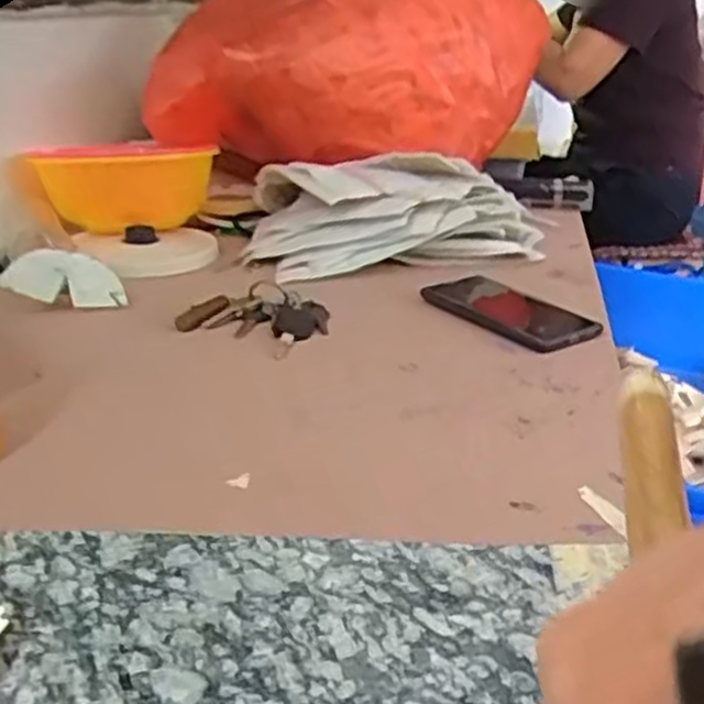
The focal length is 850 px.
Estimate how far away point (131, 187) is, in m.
0.88
